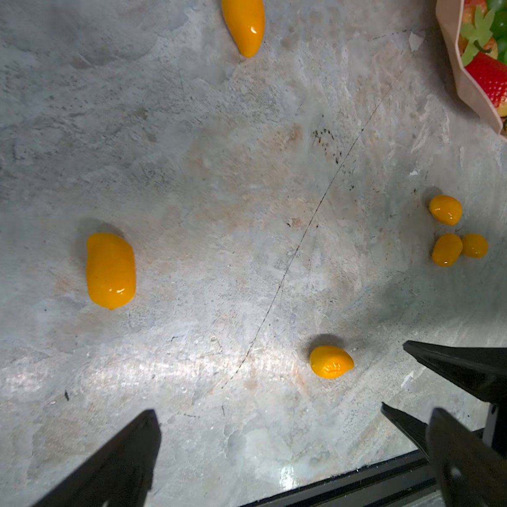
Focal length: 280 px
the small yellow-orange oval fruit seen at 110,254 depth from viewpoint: 15 cm
